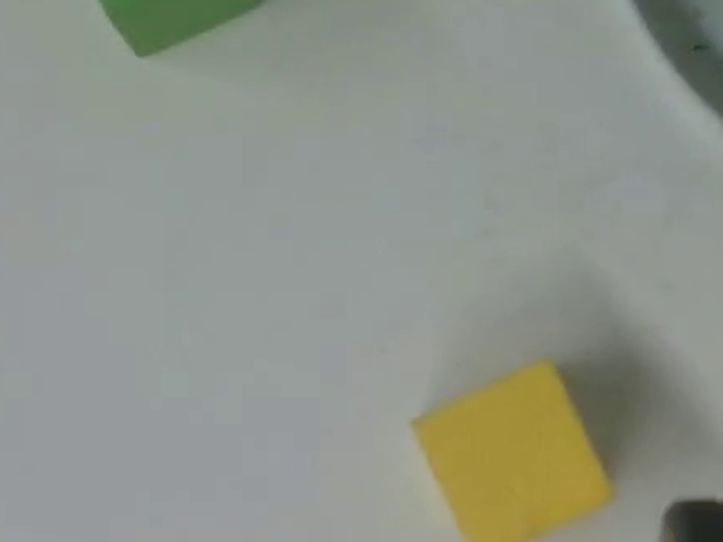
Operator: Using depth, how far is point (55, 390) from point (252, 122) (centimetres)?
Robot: ~8.4 centimetres
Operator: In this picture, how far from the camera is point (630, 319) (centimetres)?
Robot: ~36.8 centimetres
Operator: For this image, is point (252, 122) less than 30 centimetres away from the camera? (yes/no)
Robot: No
